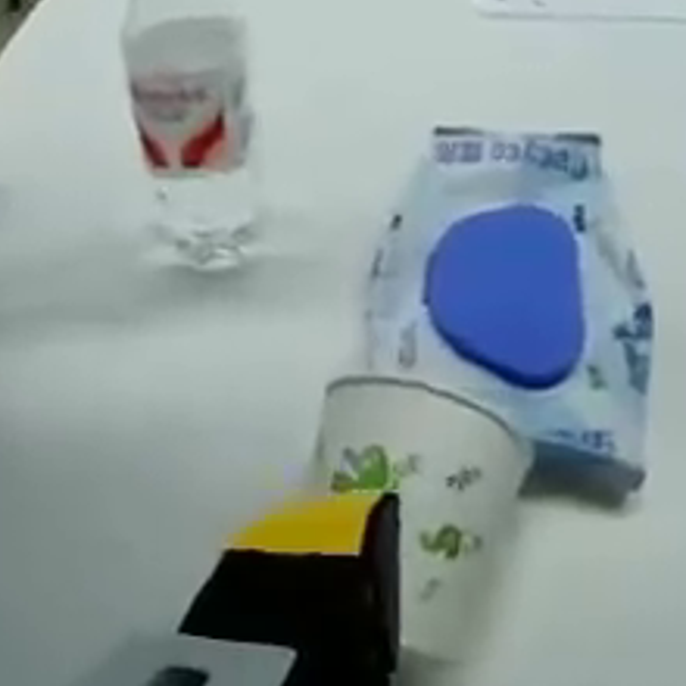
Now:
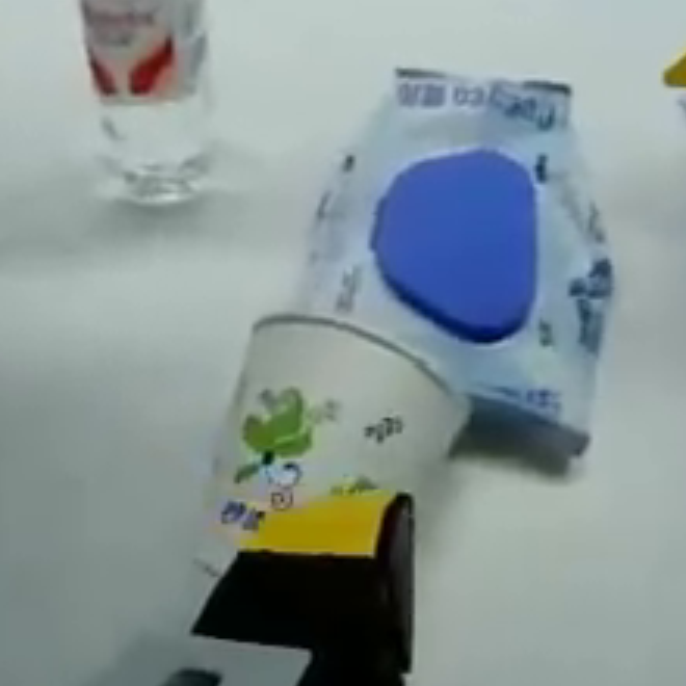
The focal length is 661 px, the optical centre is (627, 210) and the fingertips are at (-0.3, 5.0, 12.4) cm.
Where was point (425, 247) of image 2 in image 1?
[477, 301]
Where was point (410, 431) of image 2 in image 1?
[487, 479]
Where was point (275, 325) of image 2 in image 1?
[348, 387]
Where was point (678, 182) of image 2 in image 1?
out of view
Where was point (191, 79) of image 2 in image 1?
[241, 152]
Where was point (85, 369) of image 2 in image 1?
[149, 433]
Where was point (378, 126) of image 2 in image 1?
[420, 184]
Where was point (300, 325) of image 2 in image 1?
[373, 386]
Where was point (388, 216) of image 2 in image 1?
[437, 272]
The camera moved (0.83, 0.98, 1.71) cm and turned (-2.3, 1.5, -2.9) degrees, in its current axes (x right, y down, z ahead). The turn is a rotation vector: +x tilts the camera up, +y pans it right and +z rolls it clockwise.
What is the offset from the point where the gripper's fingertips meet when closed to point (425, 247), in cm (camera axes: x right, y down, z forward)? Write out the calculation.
In image 1: (477, 301)
Lens distortion: small
With the camera's turn undone = (477, 301) rotated by (2.3, -1.5, 2.9) degrees = (456, 266)
Parallax in x = 456 - 425 = 31 px
Pixels from centre = 456 - 627 = -171 px
Depth = (focal length * move right - pixels from centre * move ahead) / parallax = (661 * 0.83 - (-171) * 1.71) / 31 = (548.63 - (-292.41)) / 31 = 841.04 / 31 = 27.1 cm
Right of the camera ~ -8.6 cm
Down from the camera ~ 1.6 cm
From the fingertips = (right, down, depth) - fingertips = (-8.6, 1.6, 27.1) - (-0.3, 5.0, 12.4) = (-8.3, -3.4, 14.7) cm
Between the fingers? no
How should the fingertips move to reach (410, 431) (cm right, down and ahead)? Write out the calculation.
In image 1: (487, 479)
Lens distortion: too large to triangulate
Estimated depth ~ 16.7 cm
Right of the camera ~ -6.0 cm
Down from the camera ~ 6.1 cm
From the fingertips = (right, down, depth) - fingertips = (-6.0, 6.1, 16.7) - (-0.3, 5.0, 12.4) = (-5.7, 1.1, 4.3) cm
Between the fingers? no
